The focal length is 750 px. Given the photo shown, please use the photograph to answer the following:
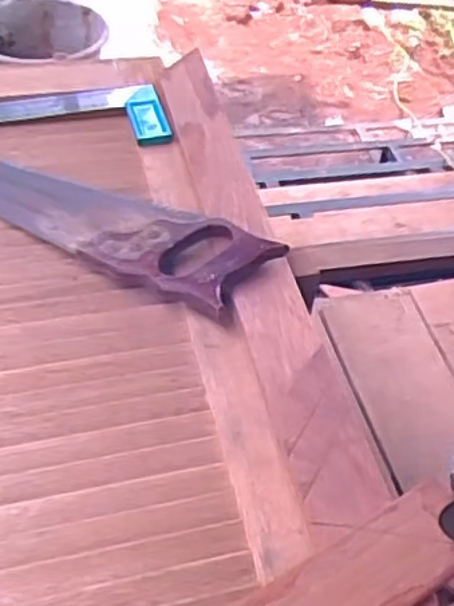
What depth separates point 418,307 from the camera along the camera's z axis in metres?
1.389

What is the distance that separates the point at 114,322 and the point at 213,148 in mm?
251

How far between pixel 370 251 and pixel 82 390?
1.108 metres

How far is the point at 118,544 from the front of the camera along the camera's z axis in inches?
21.33

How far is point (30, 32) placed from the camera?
5.098 ft

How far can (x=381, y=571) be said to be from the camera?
49.6 centimetres

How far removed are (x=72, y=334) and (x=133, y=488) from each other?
0.162m

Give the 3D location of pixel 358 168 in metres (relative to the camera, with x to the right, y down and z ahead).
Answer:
(0.421, -0.427, 2.394)

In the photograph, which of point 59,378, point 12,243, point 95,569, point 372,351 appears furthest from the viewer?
point 372,351

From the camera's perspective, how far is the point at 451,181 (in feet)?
7.297

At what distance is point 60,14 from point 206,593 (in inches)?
52.52

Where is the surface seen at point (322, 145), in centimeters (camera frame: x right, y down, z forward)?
(33.6, -54.9, 264.2)

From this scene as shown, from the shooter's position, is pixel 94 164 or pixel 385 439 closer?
pixel 94 164

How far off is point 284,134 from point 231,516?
2282 mm

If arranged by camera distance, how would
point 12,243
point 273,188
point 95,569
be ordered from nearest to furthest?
1. point 95,569
2. point 12,243
3. point 273,188

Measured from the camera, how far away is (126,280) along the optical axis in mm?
705

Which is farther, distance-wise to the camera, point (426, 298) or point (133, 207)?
point (426, 298)

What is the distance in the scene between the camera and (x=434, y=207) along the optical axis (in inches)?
79.54

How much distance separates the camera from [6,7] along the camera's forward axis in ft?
4.910

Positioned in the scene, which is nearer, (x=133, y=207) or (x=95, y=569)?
(x=95, y=569)

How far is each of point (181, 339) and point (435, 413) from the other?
68.4cm

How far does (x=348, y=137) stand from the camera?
273.9cm

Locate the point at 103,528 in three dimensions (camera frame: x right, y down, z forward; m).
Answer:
(-0.091, 0.167, 0.549)
